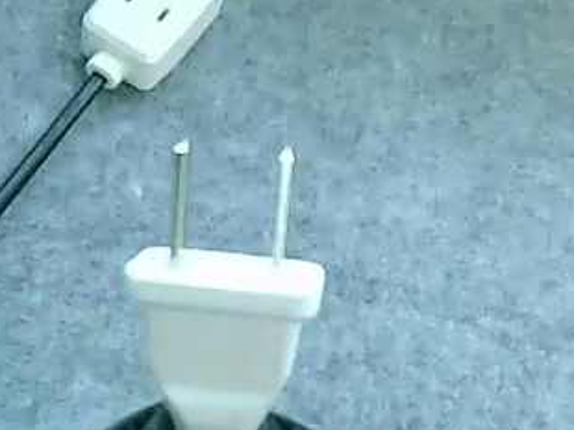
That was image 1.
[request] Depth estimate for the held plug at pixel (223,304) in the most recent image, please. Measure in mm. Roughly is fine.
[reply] It's roughly 100 mm from the lens.
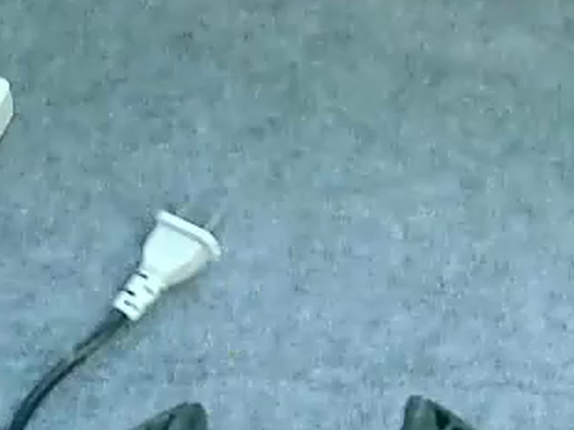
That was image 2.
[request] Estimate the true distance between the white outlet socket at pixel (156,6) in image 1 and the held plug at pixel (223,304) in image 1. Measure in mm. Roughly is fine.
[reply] 188 mm
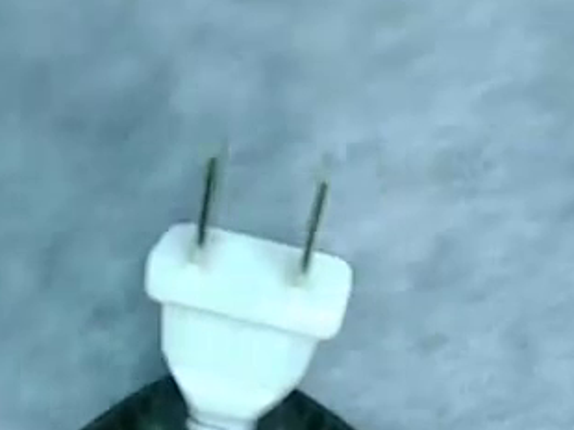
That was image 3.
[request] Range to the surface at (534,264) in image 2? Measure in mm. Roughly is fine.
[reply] Close to 332 mm.
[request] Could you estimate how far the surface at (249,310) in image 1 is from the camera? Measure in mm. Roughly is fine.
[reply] Estimated at 101 mm.
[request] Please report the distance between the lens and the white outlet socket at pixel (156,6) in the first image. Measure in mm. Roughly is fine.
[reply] The camera is 269 mm from the white outlet socket at pixel (156,6) in the first image.
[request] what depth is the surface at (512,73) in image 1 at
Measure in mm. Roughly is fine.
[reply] It's roughly 327 mm from the lens.
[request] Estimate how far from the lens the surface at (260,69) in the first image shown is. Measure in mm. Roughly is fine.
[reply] About 292 mm.
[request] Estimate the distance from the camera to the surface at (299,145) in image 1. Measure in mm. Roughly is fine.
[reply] 282 mm, roughly.
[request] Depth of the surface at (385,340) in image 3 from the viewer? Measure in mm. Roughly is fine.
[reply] Approximately 167 mm.
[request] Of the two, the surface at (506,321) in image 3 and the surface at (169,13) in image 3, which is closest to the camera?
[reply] Going with the surface at (506,321) in image 3.
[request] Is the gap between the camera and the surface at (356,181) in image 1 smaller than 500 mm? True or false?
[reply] True.
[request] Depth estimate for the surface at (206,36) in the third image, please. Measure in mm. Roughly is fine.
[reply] I'd say 191 mm.
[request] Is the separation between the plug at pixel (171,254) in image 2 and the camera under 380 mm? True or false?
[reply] True.
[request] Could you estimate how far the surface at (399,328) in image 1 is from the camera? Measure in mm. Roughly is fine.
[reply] That's 262 mm.
